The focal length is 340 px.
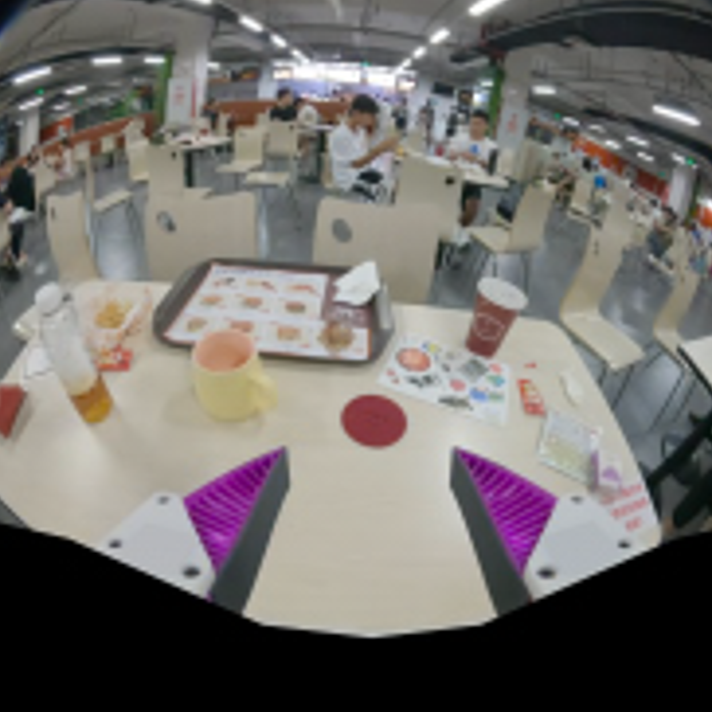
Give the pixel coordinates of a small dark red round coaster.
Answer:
[373,420]

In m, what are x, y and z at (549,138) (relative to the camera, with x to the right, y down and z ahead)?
(4.438, -4.914, 5.712)

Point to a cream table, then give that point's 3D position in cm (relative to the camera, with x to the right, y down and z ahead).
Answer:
(346, 518), at (-1.3, 18.3, 35.4)

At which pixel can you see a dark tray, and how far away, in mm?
(271, 307), 621 mm

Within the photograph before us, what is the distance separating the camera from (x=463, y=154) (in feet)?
7.523

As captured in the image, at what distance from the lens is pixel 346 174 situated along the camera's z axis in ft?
7.631

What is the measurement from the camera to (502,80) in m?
4.730

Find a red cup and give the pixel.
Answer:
(494,314)

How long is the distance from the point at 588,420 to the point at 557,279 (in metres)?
3.007

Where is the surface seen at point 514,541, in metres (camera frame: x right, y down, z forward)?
(0.043, 0.054, 0.078)

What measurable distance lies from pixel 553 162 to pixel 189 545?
7.541 metres

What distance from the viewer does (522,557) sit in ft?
0.230

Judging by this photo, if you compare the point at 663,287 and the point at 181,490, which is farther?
the point at 663,287

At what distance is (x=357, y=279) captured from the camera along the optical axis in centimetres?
68.4

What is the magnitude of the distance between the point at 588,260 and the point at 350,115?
191.2cm

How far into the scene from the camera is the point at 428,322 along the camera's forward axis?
2.142 feet

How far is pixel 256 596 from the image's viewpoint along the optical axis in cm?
26.9

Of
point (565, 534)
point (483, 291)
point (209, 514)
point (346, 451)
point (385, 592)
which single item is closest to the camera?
point (565, 534)

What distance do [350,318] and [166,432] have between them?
37.2 centimetres

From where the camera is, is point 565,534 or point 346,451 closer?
point 565,534

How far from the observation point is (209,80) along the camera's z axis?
5171 millimetres
